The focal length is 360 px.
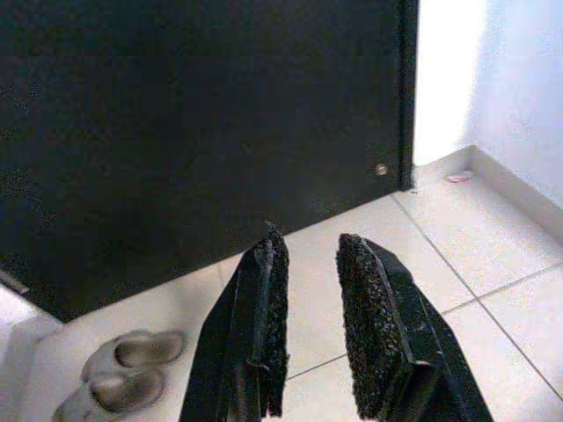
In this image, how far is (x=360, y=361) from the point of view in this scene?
0.277 feet

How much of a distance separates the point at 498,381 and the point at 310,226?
55.4 cm

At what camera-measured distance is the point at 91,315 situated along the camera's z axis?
97.1 centimetres

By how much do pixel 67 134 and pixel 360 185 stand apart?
690 mm

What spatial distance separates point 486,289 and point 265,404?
891 mm

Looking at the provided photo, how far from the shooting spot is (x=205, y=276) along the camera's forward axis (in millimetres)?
992

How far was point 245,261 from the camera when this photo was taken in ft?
0.313

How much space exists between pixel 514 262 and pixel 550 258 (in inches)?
3.13

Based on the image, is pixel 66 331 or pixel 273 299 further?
pixel 66 331

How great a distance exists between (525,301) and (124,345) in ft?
2.986

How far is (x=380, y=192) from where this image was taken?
3.338ft

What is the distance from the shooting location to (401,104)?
84.7 cm

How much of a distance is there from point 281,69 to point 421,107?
399mm

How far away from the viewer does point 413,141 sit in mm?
935

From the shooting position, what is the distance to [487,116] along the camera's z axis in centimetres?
91.7

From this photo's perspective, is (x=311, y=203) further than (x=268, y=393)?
Yes

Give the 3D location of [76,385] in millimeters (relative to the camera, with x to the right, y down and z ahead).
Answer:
(-473, 423, 839)

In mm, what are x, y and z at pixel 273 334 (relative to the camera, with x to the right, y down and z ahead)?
(-1, 28, 76)

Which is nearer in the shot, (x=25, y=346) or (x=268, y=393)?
(x=268, y=393)

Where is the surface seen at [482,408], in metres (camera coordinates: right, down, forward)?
(0.036, 0.036, 0.063)

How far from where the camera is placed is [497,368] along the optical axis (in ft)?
2.302
